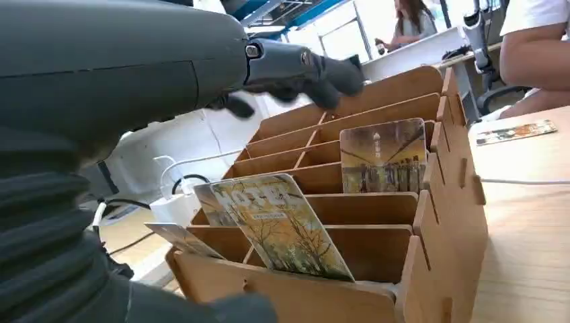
camera range to the yellow tree-printed card at (282, 225) (millimeters) = 128
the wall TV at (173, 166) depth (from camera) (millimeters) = Wall TV not found
